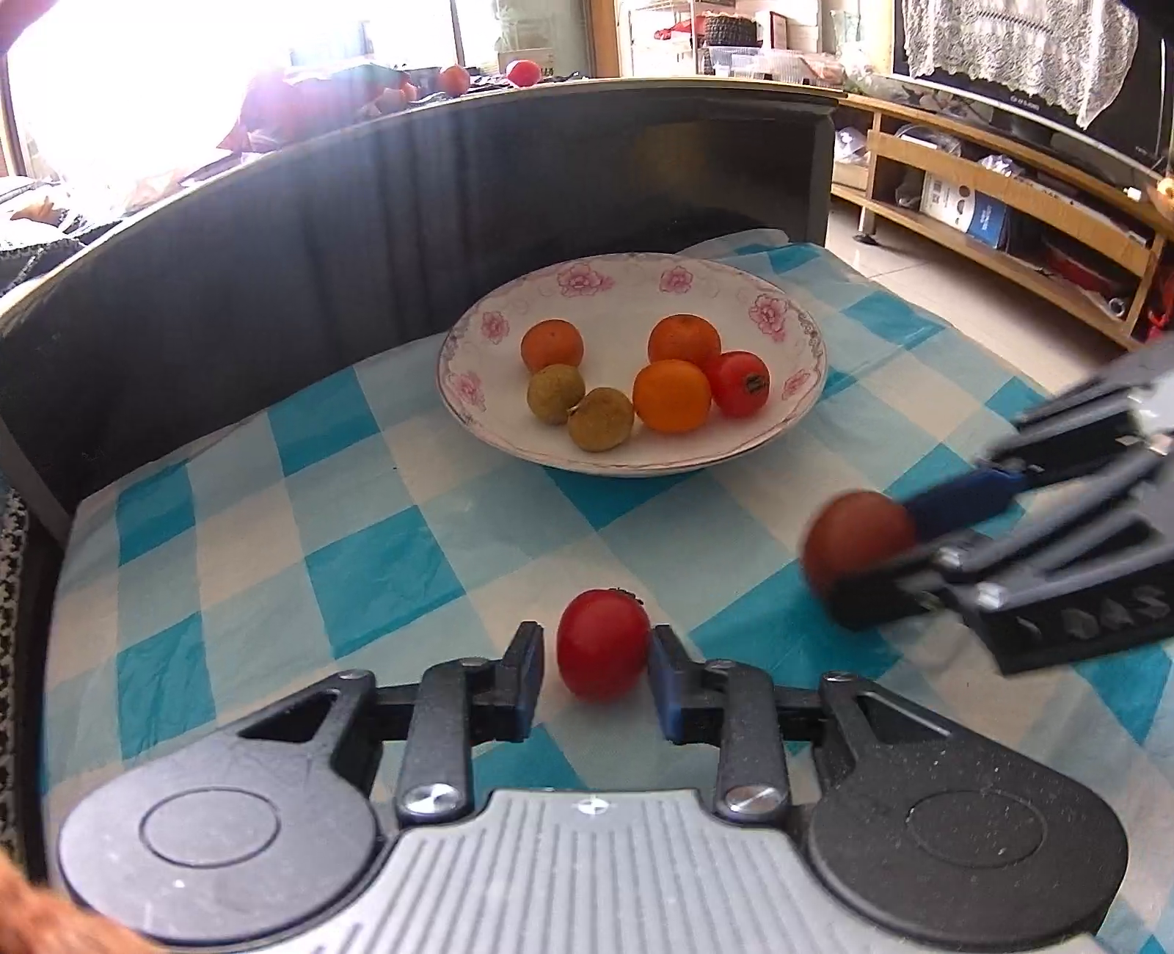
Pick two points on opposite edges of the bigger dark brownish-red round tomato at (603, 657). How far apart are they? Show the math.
Actual size ≈ 3.2 cm
Edges: (603, 589), (603, 701)
Size in the image = 701 - 589 = 112 px
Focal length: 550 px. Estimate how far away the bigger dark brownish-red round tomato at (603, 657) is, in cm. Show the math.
Depth = focal length * actual size / size in the image = 550 * 3.2 / 112 = 15.7 cm
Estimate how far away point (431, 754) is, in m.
0.072
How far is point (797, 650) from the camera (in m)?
0.171
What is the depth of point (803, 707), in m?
0.092
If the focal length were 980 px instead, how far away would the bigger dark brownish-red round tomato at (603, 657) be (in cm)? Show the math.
Depth = focal length * actual size / size in the image = 980 * 3.2 / 112 = 28.0 cm
